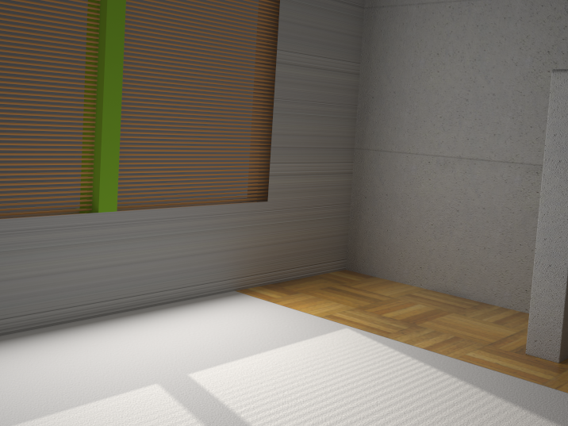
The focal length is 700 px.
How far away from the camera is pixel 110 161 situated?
170 inches

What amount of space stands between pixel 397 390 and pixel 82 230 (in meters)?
2.06

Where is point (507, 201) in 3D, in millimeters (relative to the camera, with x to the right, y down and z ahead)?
(1665, -86, 5291)

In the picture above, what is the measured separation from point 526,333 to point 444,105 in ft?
6.19

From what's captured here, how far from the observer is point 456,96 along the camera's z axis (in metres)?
5.51

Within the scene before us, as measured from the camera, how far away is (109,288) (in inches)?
175

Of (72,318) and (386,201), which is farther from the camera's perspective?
(386,201)

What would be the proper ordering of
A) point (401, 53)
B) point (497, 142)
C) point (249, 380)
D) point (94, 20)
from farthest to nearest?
point (401, 53) → point (497, 142) → point (94, 20) → point (249, 380)

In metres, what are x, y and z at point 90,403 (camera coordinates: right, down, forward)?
(-0.86, 0.85, 3.14)

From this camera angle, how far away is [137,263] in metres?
4.59

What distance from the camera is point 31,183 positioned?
402 cm

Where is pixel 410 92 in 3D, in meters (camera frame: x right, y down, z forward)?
(1.04, -1.00, 5.78)

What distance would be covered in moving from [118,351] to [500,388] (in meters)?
2.02

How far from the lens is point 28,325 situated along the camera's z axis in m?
4.07

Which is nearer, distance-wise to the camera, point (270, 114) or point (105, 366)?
point (105, 366)

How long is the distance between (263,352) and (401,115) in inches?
106

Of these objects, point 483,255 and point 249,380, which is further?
point 483,255

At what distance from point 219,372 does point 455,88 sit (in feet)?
10.1

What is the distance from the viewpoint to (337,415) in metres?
3.21

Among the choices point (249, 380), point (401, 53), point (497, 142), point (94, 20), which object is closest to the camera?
point (249, 380)

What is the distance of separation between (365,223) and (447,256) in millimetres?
818

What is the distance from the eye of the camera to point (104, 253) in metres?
4.38

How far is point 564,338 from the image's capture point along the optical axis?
417cm
